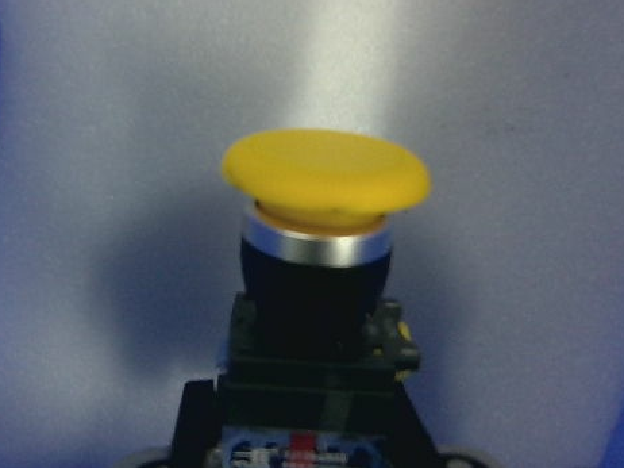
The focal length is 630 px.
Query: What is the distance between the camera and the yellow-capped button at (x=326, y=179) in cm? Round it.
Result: 12 cm.
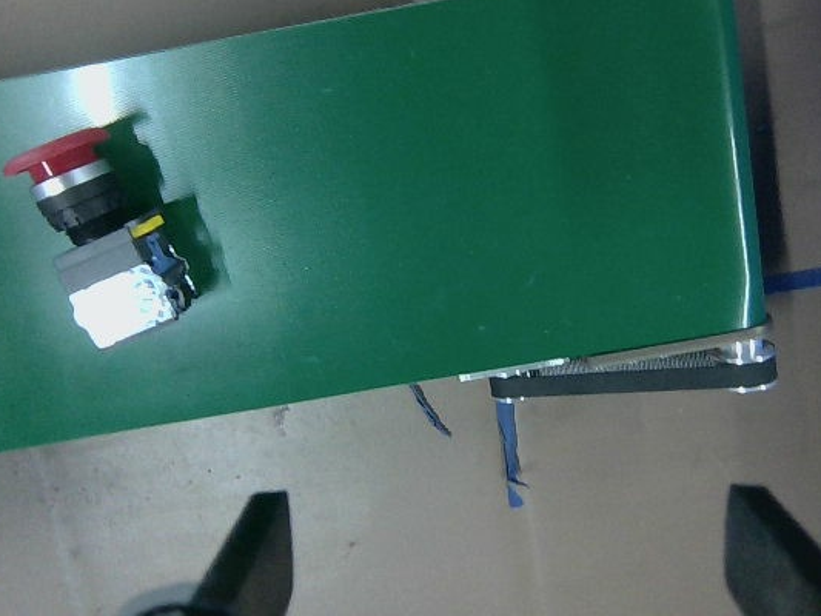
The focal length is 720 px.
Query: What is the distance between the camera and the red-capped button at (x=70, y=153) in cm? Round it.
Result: 27 cm.
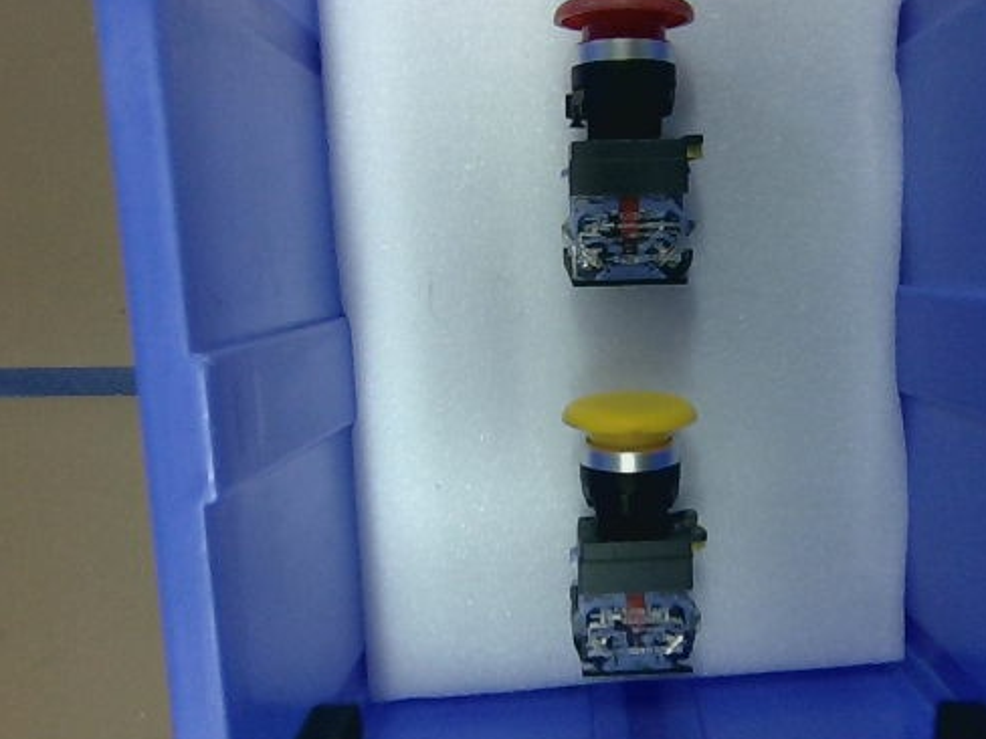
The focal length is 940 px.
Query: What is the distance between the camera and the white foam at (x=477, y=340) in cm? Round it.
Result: 29 cm.
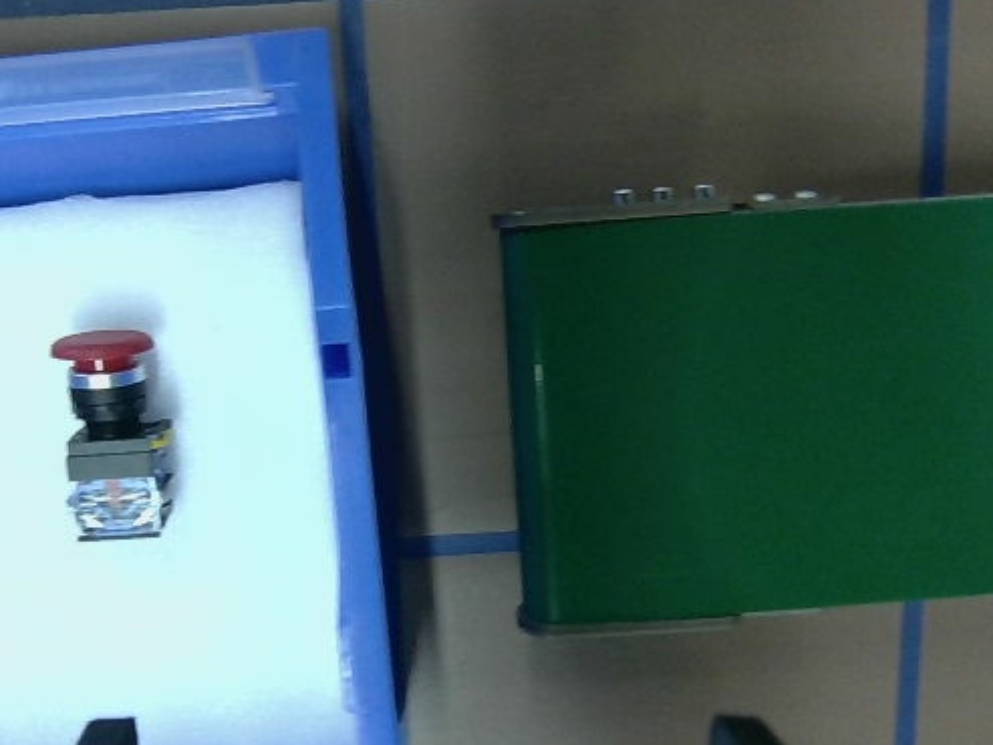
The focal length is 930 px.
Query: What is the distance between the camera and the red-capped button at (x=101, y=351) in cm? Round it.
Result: 34 cm.
